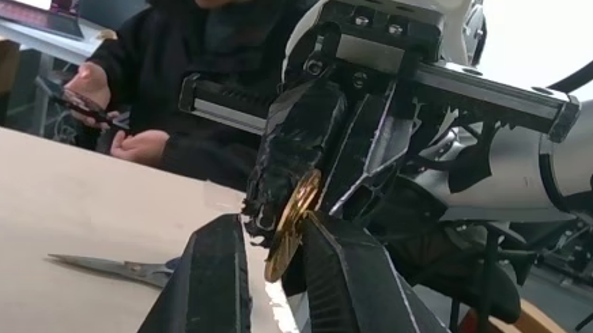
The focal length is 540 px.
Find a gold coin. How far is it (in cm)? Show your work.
Location: (286, 239)
Edges: (271, 282), (312, 170)
Apparent span = √((312 - 271)² + (282 - 170)²) = 119 px
Physical span ≈ 2.4 cm
Depth = focal length · physical span / apparent span = 540 · 2.4 / 119 = 10.9 cm
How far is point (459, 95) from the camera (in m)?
0.152
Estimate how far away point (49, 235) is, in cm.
45.3
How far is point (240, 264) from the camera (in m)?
0.080
